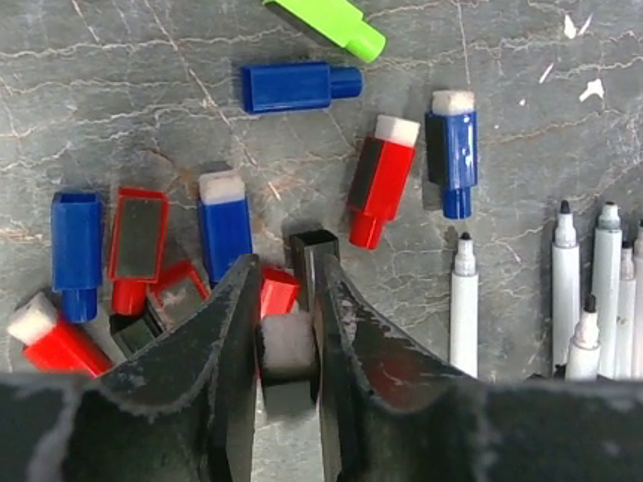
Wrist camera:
What distance separates the spot at pixel (251,145) from the camera?
Answer:
16.8 cm.
Say how much deeper the spot at pixel (564,323) sits than the spot at pixel (5,427).
Answer:
19.3 cm.
I need to know: is the spot at pixel (121,300) over 27 cm from the camera? (yes/no)
Answer:
No.
